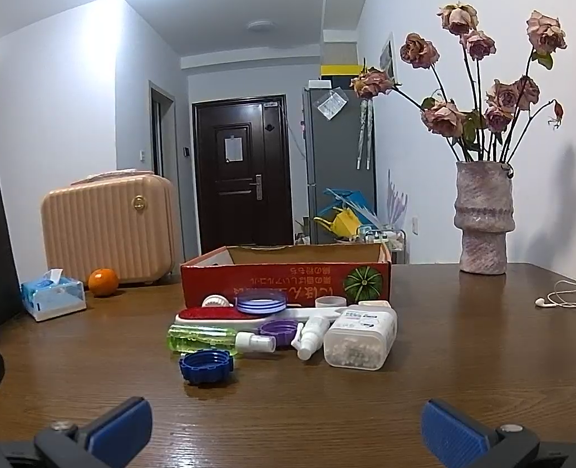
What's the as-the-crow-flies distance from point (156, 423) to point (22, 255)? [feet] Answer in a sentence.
They're about 11.4 ft apart.
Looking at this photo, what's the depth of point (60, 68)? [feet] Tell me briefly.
Approximately 9.4 ft.
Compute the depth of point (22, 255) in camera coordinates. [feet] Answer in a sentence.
It's about 9.9 ft away.
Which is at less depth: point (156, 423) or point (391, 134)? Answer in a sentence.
That's point (156, 423).
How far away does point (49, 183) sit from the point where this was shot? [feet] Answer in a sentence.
I'd estimate 9.7 ft.
